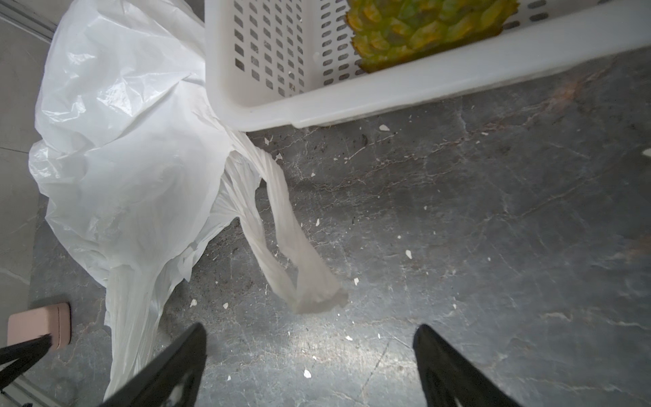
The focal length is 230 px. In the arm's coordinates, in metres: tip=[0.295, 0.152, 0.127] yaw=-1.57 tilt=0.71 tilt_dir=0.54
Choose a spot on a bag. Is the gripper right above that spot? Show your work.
Bag: at (122, 140)
Spot straight below the gripper: (367, 282)
Error right in the picture ≈ -0.301 m
Error up in the picture ≈ 0.150 m
Picture right, in the arm's axes = (cos(yaw), sin(yaw)) = (cos(-1.57), sin(-1.57)) = (0.001, -1.000)
Picture up, in the arm's axes = (-sin(yaw), cos(yaw)) = (1.000, 0.001)
Move = error right × picture right + error up × picture up = -0.301 × (0.001, -1.000) + 0.150 × (1.000, 0.001) = (0.150, 0.301) m
New position = tip + move = (0.295, 0.152) + (0.150, 0.301) = (0.445, 0.453) m
Distance to move = √(0.150² + 0.301²) = 0.336 m
Lined up (within 0.02 m)? 0.336 ≥ 0.02, so no
